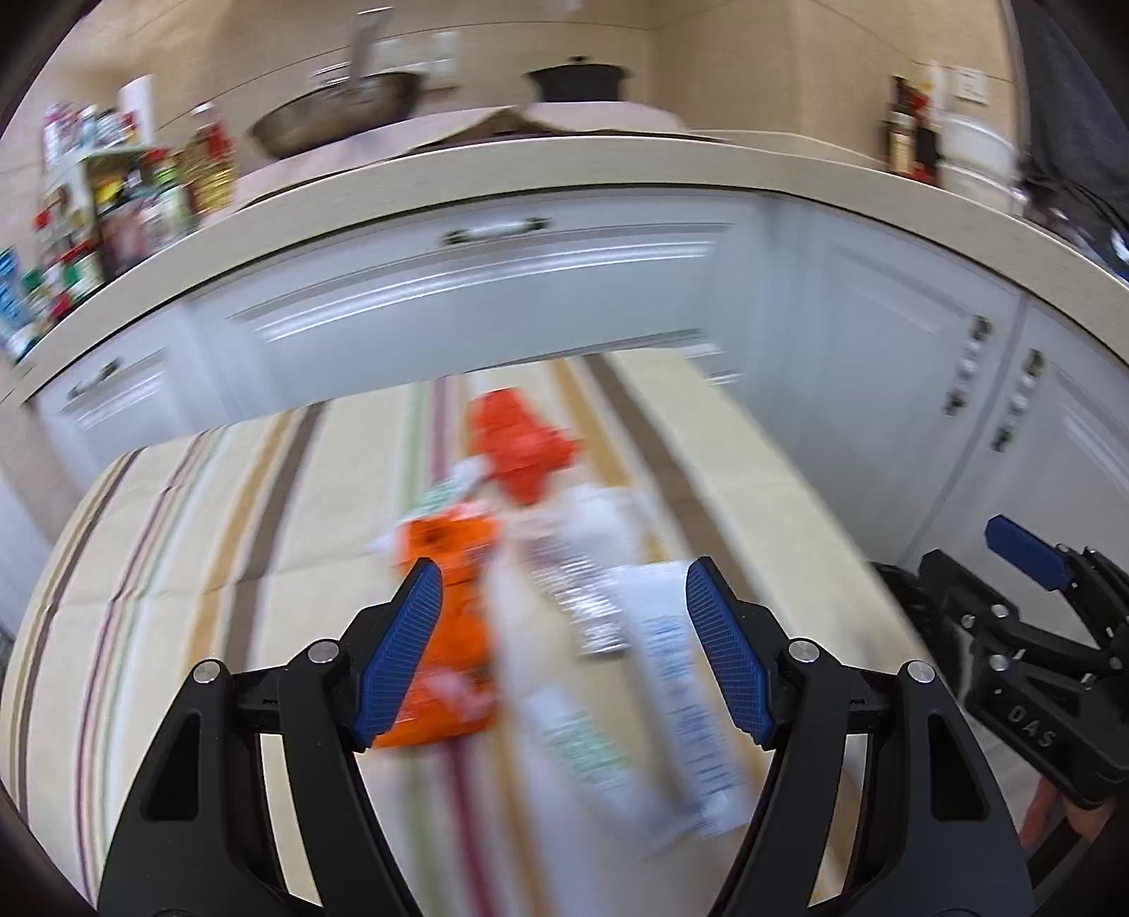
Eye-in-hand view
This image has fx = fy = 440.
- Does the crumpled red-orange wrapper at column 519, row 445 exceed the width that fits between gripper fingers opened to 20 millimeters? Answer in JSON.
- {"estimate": true}
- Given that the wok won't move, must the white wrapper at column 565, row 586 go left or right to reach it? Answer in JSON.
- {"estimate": "left"}
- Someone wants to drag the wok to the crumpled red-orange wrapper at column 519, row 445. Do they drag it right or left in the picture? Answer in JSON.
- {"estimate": "right"}
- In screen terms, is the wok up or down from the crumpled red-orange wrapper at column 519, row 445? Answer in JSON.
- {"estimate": "up"}
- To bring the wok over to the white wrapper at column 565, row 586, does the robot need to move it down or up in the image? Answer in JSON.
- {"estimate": "down"}
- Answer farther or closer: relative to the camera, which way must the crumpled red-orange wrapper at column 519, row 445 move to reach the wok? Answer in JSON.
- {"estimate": "farther"}
